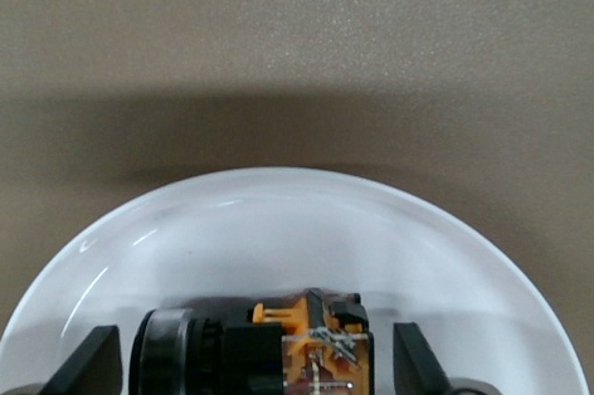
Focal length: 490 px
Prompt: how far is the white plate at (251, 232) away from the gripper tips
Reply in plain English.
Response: Close to 4.0 cm.

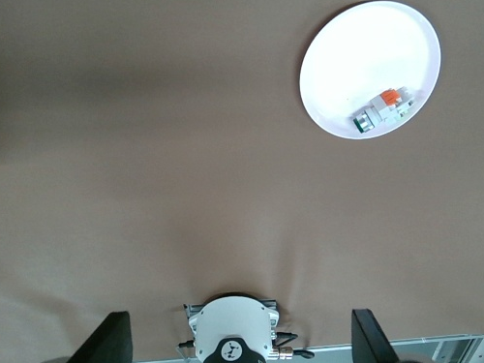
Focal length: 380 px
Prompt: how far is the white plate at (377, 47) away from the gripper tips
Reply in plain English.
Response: Close to 41.8 cm.

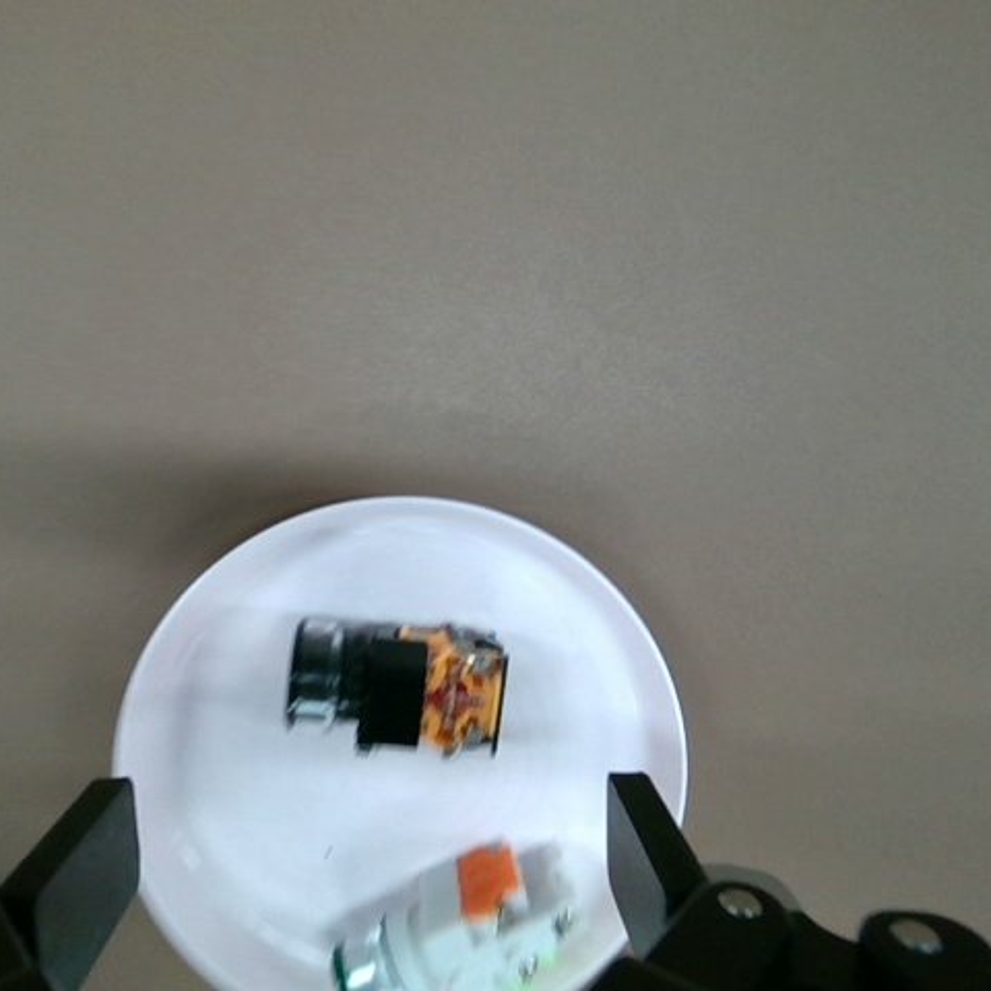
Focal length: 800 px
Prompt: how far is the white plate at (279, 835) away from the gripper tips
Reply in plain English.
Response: Close to 12.8 cm.

